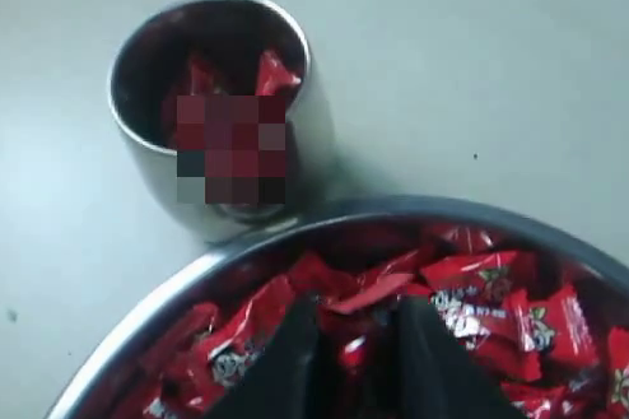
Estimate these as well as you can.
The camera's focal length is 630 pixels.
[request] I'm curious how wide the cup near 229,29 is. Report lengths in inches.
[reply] Somewhere near 2.5 in.
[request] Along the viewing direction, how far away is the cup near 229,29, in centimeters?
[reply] It's 22.9 cm away.
